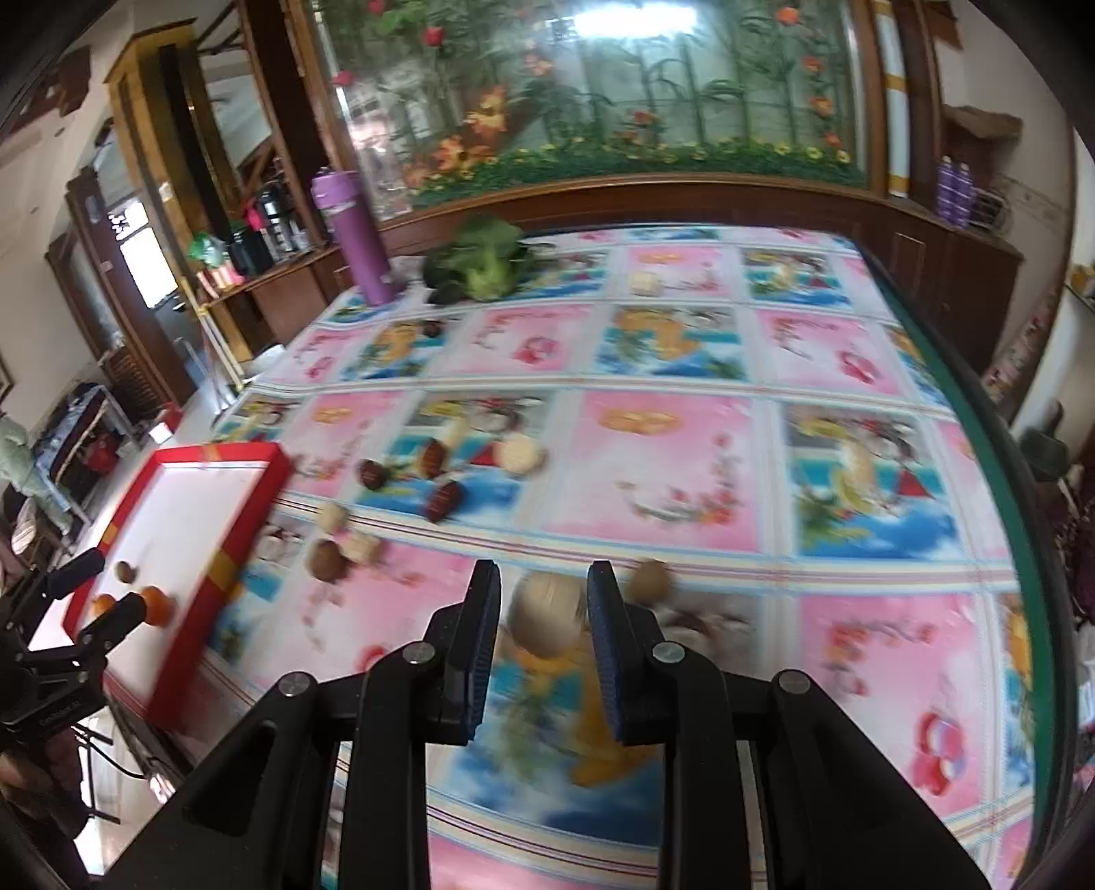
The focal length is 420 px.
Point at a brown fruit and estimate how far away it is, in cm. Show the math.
Pixel: (446, 496)
Edge pixels: (426, 518), (460, 484)
Apparent size = sqrt((460 - 426)^2 + (518 - 484)^2) = 48 px
Real size: about 3.0 cm
Distance from the camera = focal length * real size / apparent size = 420 * 3.0 / 48 = 26.2 cm
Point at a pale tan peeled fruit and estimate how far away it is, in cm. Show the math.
Pixel: (519, 452)
Edge pixels: (503, 470), (534, 439)
Apparent size = sqrt((534 - 503)^2 + (470 - 439)^2) = 44 px
Real size: about 2.8 cm
Distance from the camera = focal length * real size / apparent size = 420 * 2.8 / 44 = 26.7 cm
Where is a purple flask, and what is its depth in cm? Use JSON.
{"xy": [336, 189], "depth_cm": 43.8}
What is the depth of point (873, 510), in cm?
19.4
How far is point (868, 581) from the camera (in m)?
0.168
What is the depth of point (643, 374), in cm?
31.8
